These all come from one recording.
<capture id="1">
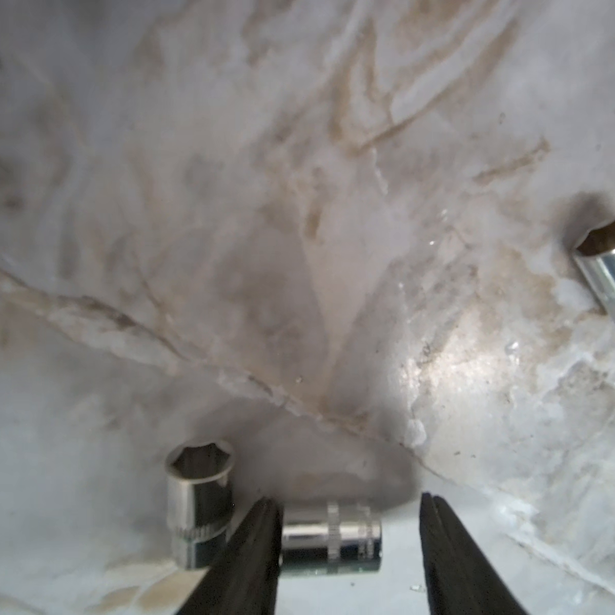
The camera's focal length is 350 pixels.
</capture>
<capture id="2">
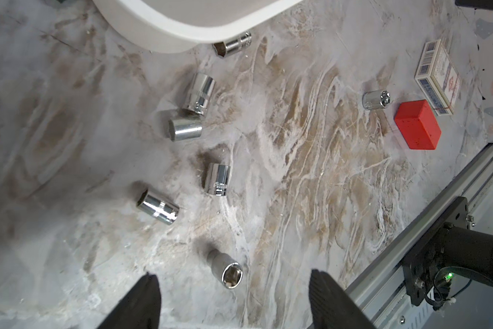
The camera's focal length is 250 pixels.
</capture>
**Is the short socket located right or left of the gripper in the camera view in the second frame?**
left

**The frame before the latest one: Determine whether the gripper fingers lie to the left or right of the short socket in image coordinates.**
right

